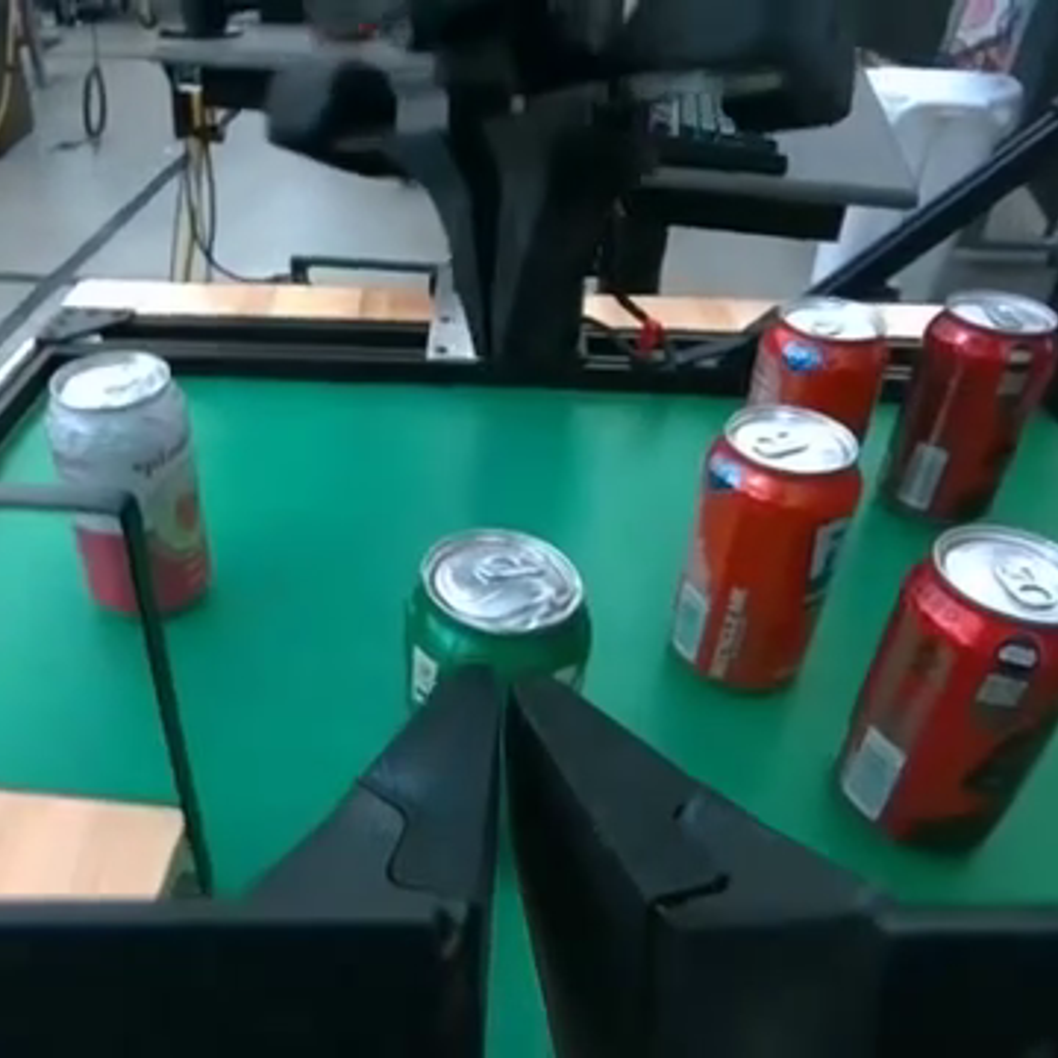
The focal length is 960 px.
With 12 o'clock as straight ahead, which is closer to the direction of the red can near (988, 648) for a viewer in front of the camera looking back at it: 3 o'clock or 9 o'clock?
9 o'clock
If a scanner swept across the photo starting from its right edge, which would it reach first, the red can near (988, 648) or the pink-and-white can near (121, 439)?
the red can
